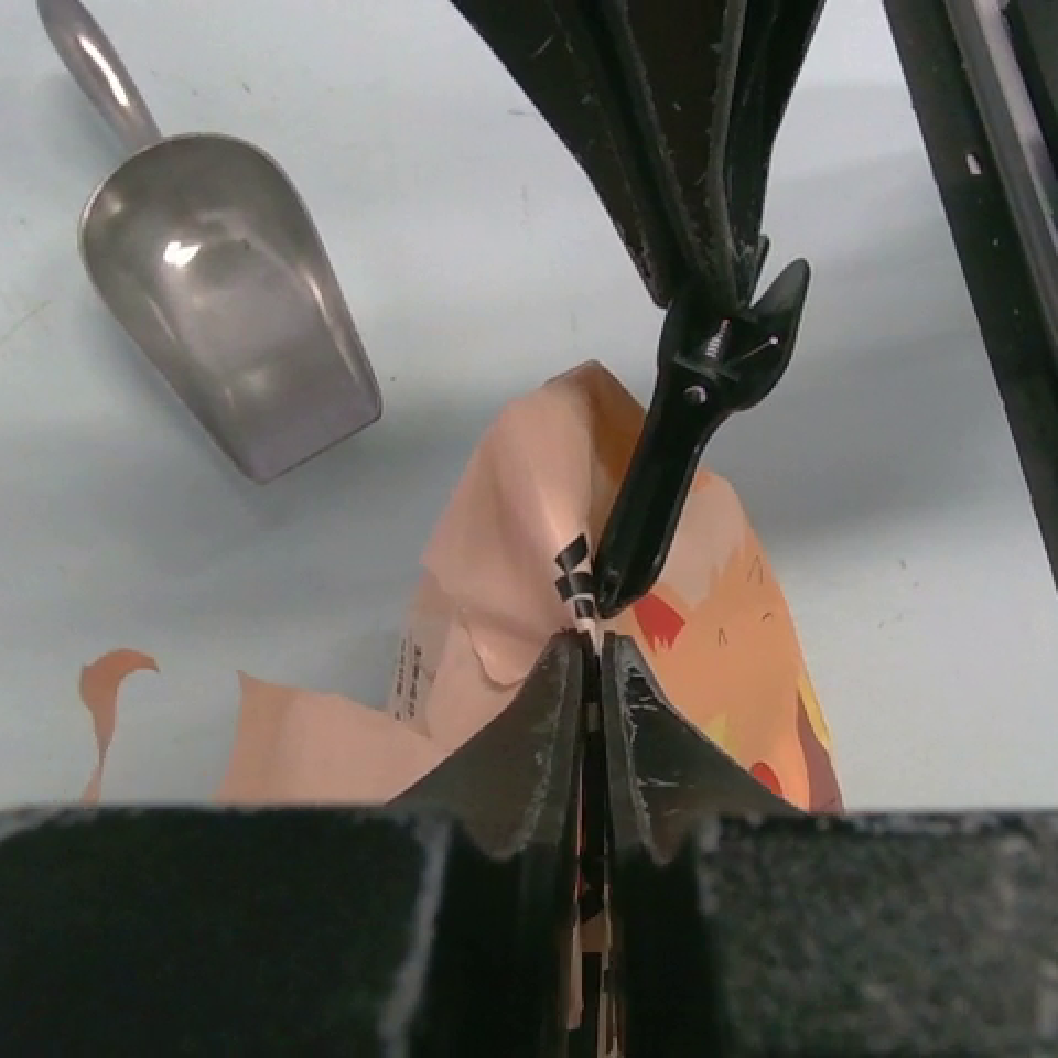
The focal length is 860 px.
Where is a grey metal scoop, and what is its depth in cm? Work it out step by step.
Pixel: (201, 243)
Endpoints: (91, 275), (280, 170)
Size in the image = √((280 − 91)² + (275 − 170)²) = 216 px
True size ≈ 7.8 cm
Distance = focal length × true size ÷ size in the image = 860 × 7.8 ÷ 216 = 31.1 cm
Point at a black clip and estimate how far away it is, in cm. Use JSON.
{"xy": [719, 362], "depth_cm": 16.2}
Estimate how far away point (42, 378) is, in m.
0.34
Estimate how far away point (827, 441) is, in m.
0.34
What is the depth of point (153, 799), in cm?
29.8
